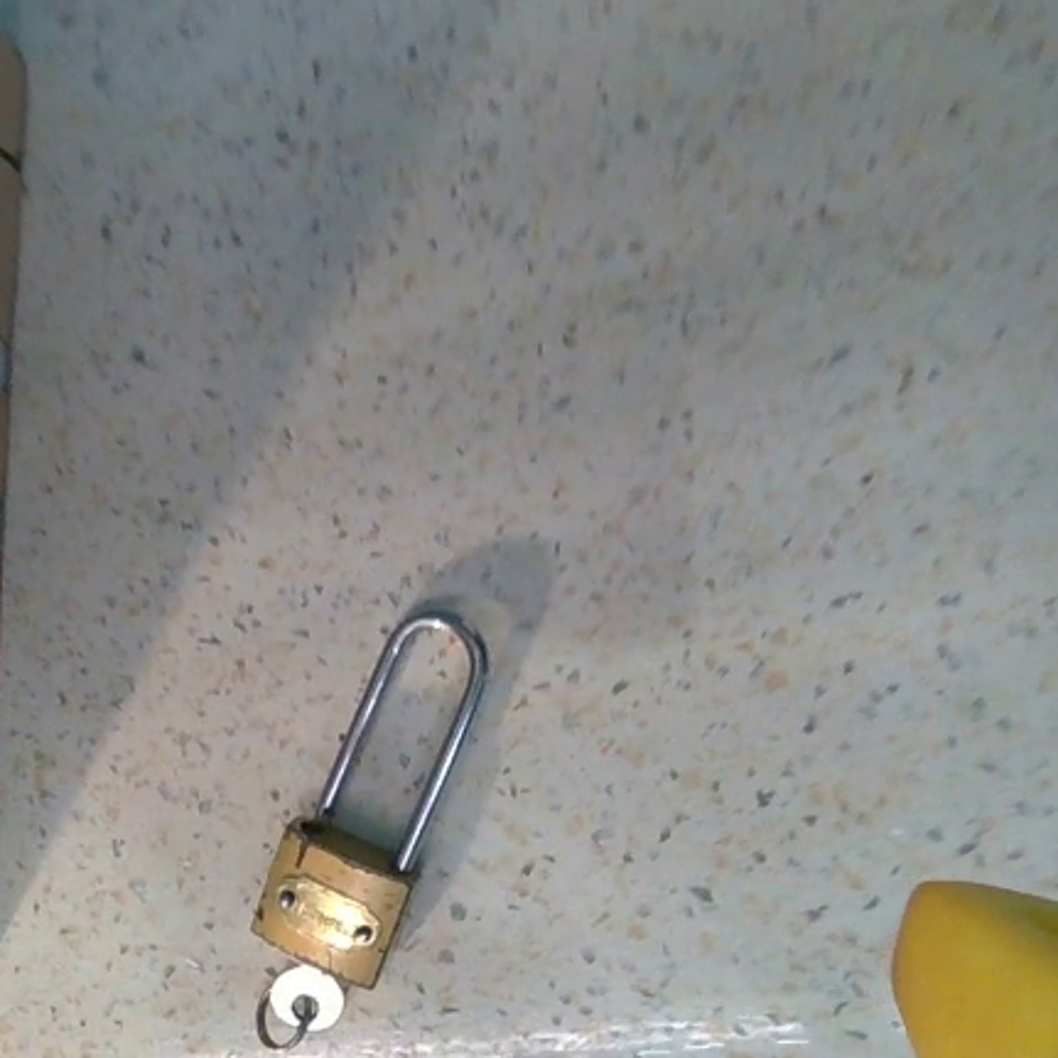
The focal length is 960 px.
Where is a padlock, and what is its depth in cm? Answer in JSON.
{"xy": [337, 889], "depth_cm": 19.9}
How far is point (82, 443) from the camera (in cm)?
22.9
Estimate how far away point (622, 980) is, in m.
0.20
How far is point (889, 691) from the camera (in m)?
0.18
